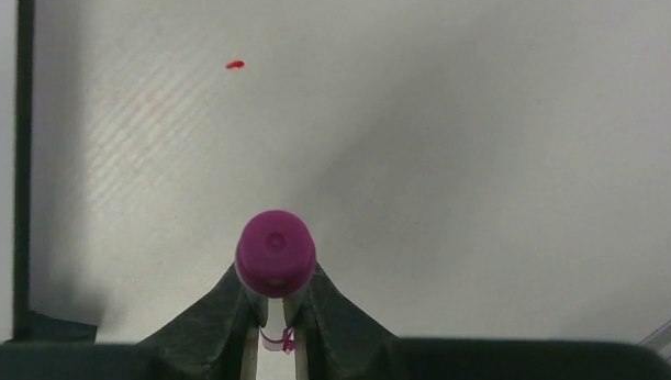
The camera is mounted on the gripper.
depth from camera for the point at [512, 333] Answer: Approximately 23.6 cm
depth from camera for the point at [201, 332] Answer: Approximately 8.1 cm
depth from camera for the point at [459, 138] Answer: Approximately 21.3 cm
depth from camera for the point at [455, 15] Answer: Approximately 20.3 cm
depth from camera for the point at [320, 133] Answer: Approximately 20.4 cm
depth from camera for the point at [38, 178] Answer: Approximately 17.2 cm
